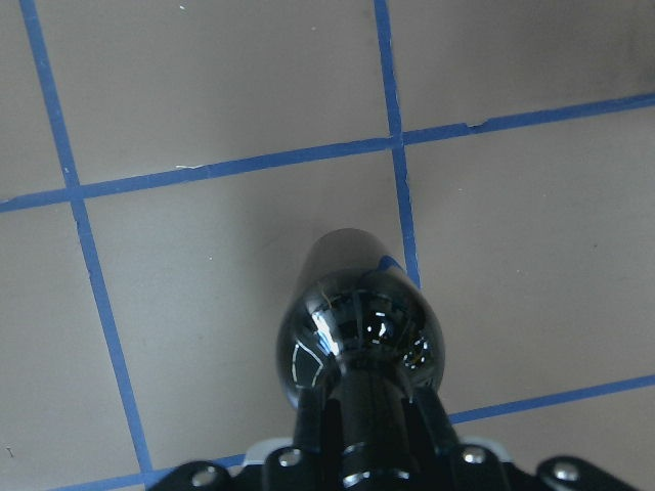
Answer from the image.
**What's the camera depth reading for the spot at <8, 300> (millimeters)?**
358 millimeters

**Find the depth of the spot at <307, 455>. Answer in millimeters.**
116 millimeters

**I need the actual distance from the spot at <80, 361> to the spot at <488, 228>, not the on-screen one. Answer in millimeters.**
339 millimeters

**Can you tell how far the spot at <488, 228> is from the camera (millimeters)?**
377 millimeters

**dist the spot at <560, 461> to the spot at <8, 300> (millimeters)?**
389 millimeters

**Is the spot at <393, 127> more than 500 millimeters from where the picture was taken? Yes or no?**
no

